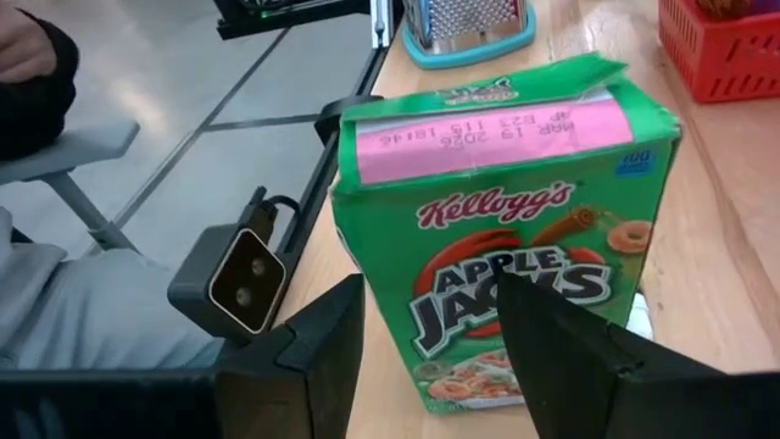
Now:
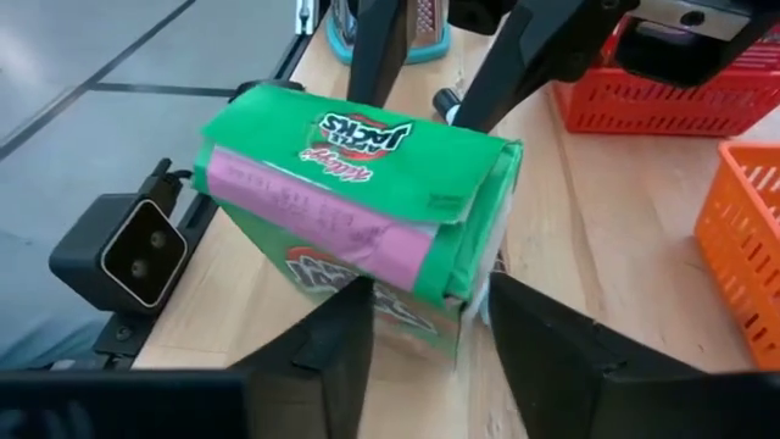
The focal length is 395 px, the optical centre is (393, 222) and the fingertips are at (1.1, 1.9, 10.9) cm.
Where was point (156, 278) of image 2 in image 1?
[259, 305]
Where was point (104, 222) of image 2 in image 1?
[210, 253]
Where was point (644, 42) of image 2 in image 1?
out of view
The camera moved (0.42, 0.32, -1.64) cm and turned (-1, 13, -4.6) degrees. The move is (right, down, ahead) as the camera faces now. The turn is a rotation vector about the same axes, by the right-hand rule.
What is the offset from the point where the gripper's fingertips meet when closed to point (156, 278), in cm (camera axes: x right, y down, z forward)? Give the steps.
Same point in image 1: (259, 305)
Lens distortion: small, but the shift is too small to rely on once the turn is undone
Depth by eye ≈ 20.3 cm
Right of the camera = (x - centre x) · depth / focal length = (156 - 393) · 20.3 / 395 = -12.2 cm
Down from the camera = (y - centre y) · depth / focal length = (278 - 222) · 20.3 / 395 = 2.9 cm
Offset = (right, down, depth) - fingertips = (-12.2, 2.9, 20.3) - (1.1, 1.9, 10.9) = (-13.3, 1.0, 9.4) cm
If I closed now, would that point be between the fingertips? no
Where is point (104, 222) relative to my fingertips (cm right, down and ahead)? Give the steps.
Same point in image 1: (210, 253)
Lens distortion: small, but the shift is too small to rely on once the turn is undone
Depth by eye ≈ 18.3 cm
Right of the camera ≈ -13.6 cm
Down from the camera ≈ 0.0 cm
Offset = (right, down, depth) - fingertips = (-13.6, 0.0, 18.3) - (1.1, 1.9, 10.9) = (-14.7, -1.9, 7.4) cm
If I closed now, would that point be between the fingertips? no
